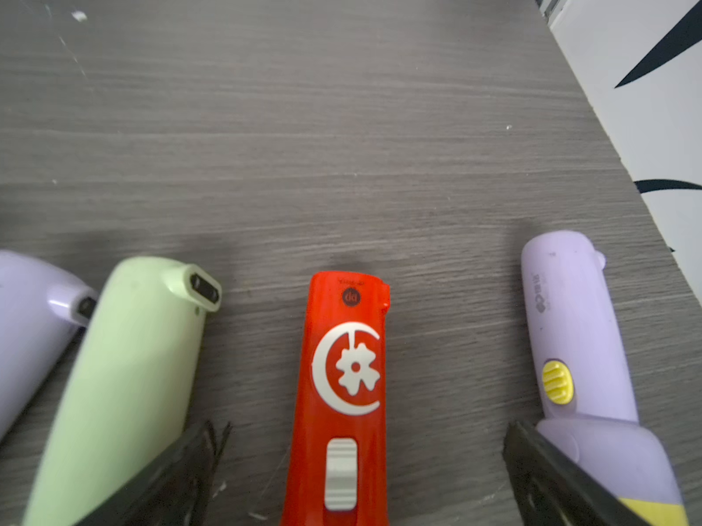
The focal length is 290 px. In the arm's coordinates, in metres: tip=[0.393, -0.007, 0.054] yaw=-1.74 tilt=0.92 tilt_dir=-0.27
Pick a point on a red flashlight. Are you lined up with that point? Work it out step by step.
Red flashlight: pixel (338, 453)
Where the gripper would land if lowered vertically: (366, 432)
Error right in the image ≈ -0.010 m
Error up in the image ≈ -0.006 m
Image right, in the arm's axes = (cos(yaw), sin(yaw)) = (cos(-1.74), sin(-1.74)) = (-0.168, -0.986)
Image up, in the arm's axes = (-sin(yaw), cos(yaw)) = (0.986, -0.168)
Move = error right × image right + error up × image up = -0.010 × (-0.168, -0.986) + (-0.006) × (0.986, -0.168) = (-0.004, 0.011) m
New position = tip + move = (0.393, -0.007) + (-0.004, 0.011) = (0.389, 0.004) m
Length of the move = √((-0.004)² + 0.011²) = 0.012 m
Lined up (within 0.02 m)? 0.012 < 0.02, so yes
